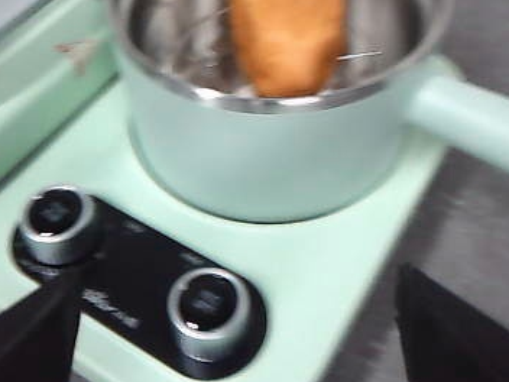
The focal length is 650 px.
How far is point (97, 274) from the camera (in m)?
0.300
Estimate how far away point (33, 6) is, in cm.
32.5
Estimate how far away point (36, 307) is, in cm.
10.3
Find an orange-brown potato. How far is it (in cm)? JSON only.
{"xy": [285, 16], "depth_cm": 29.4}
